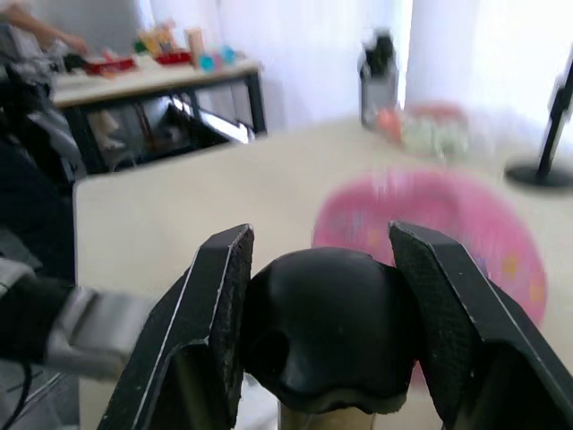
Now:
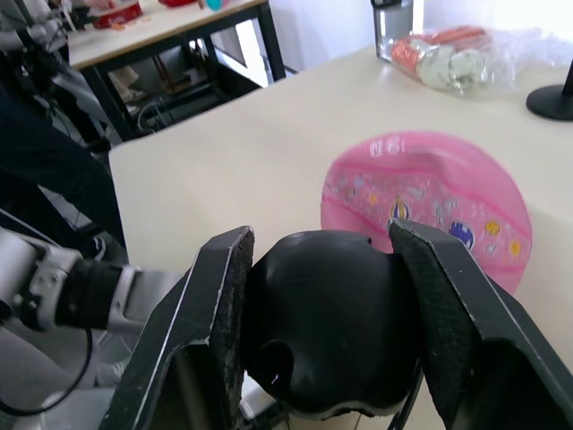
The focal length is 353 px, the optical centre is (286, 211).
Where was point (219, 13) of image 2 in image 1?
[212, 76]
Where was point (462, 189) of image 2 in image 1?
[474, 226]
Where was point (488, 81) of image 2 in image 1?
[469, 151]
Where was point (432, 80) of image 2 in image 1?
[417, 147]
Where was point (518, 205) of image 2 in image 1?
[532, 248]
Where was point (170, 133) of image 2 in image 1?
[149, 173]
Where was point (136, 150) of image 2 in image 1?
[109, 185]
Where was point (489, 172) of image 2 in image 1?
[501, 210]
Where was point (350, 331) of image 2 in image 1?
on the gripper
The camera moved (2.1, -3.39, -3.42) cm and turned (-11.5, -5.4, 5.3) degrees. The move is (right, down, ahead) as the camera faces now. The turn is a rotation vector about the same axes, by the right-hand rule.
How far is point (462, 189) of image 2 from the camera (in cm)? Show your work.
Same point in image 1: (474, 226)
Lens distortion: small
With the camera's turn undone = (474, 226) rotated by (11.5, 5.4, -5.3) degrees = (520, 133)
Shift in x = 520 - 462 = 58 px
Pixels from centre = 520 - 286 = 234 px
Depth = (focal length * move right - pixels from centre * move ahead) / shift = (353 * 2.1 - 234 * (-3.42)) / 58 = (741.3 - (-800.28)) / 58 = 1541.58 / 58 = 26.6 cm
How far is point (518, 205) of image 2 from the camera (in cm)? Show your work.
Same point in image 1: (532, 248)
Lens distortion: small
With the camera's turn undone = (532, 248) rotated by (11.5, 5.4, -5.3) degrees = (586, 151)
Shift in x = 586 - 518 = 68 px
Pixels from centre = 586 - 286 = 300 px
Depth = (focal length * move right - pixels from centre * move ahead) / shift = (353 * 2.1 - 300 * (-3.42)) / 68 = (741.3 - (-1026)) / 68 = 1767.3 / 68 = 26.0 cm
